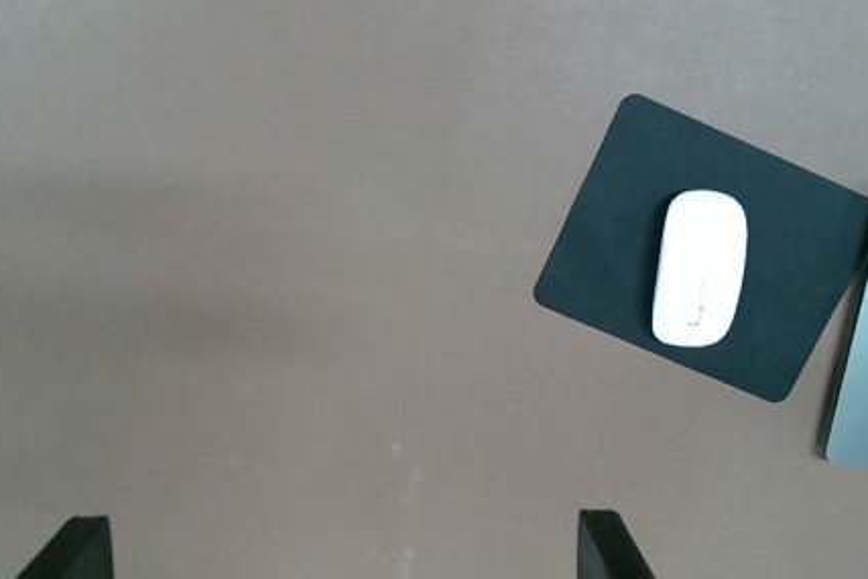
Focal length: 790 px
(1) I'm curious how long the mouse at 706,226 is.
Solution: about 11.1 cm
